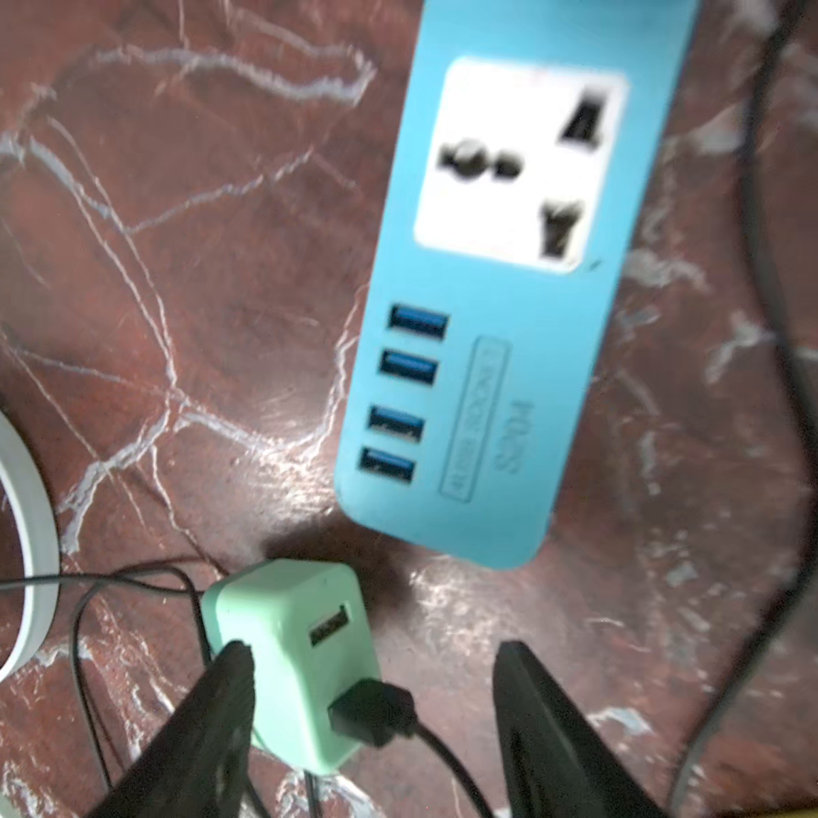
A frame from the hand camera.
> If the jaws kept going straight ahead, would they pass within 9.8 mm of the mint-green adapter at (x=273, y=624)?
No
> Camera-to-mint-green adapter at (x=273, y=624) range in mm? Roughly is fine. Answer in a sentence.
Looking through the camera, the mint-green adapter at (x=273, y=624) is about 105 mm away.
